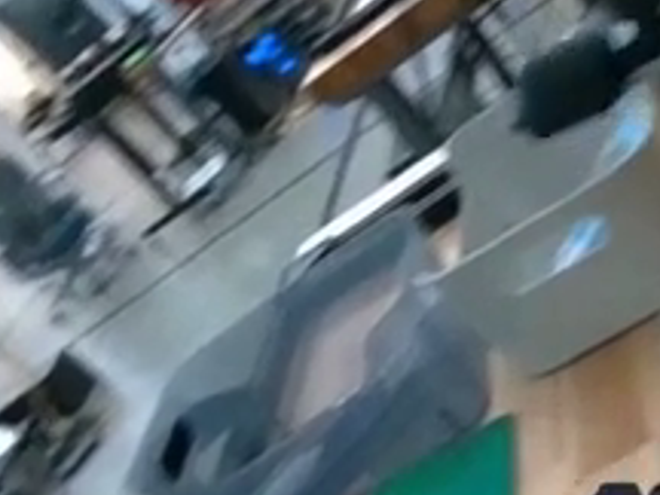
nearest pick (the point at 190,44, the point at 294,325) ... the point at 294,325
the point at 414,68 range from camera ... 1.9 metres
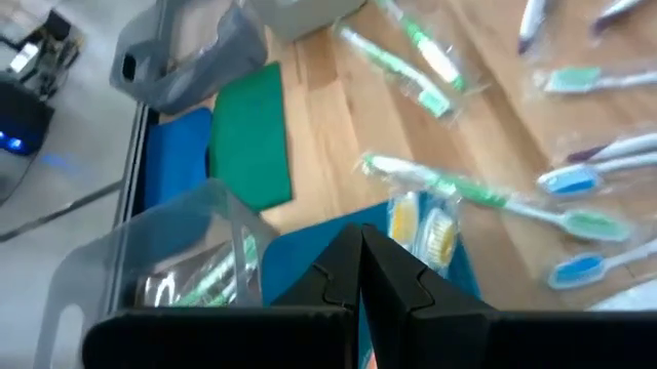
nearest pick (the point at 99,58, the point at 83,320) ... the point at 83,320
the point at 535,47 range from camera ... 0.3 metres
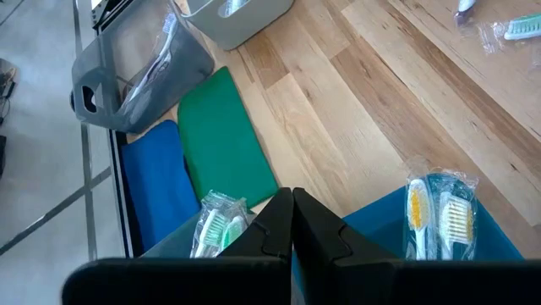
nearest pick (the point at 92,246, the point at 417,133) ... the point at 417,133
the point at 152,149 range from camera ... 0.4 metres
